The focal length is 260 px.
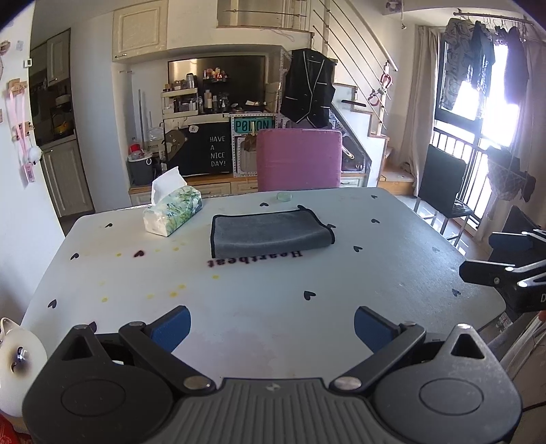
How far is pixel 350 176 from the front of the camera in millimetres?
2544

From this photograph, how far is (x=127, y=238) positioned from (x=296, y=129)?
1.71 m

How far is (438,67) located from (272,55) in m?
1.99

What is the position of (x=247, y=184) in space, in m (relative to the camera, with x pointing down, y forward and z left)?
(-0.601, 2.339, 0.228)

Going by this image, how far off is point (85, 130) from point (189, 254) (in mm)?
2086

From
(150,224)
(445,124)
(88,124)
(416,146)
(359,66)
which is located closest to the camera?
(150,224)

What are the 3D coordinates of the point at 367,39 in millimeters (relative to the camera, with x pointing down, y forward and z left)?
(-1969, 1662, -901)

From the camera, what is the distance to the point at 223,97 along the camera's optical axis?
1.93 m

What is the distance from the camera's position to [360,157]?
2.42 meters

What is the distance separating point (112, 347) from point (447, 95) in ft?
8.10

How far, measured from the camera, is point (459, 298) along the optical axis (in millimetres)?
482

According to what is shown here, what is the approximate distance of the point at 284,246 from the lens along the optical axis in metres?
0.60

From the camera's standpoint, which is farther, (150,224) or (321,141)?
(321,141)

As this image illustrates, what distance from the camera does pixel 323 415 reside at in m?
0.05

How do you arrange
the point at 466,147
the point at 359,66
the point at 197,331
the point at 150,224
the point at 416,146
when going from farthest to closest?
the point at 416,146, the point at 466,147, the point at 359,66, the point at 150,224, the point at 197,331

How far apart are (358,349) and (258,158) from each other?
1898 mm

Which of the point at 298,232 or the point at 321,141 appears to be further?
the point at 321,141

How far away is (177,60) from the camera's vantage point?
6.005 feet

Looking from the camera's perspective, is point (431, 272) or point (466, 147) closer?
point (431, 272)

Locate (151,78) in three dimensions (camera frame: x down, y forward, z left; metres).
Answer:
(-1.688, 1.894, 1.192)

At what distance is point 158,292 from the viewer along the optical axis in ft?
1.60

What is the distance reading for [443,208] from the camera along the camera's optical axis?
5.358 ft

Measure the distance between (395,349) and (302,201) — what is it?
30.84 inches
